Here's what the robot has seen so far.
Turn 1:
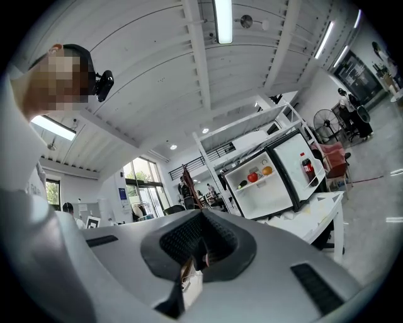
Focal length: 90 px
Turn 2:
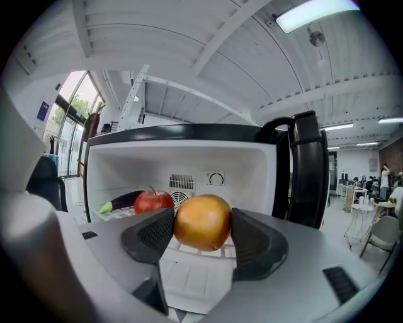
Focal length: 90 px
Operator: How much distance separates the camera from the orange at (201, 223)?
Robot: around 0.3 feet
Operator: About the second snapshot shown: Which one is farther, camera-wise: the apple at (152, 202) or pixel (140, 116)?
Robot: pixel (140, 116)
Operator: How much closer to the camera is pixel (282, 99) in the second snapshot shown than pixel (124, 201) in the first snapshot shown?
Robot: 4.0 feet
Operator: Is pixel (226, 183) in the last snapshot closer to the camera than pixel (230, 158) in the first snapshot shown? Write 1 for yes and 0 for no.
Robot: 1
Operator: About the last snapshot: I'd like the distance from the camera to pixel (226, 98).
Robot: around 5.4 feet
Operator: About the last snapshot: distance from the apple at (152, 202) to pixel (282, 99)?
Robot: around 9.3 feet
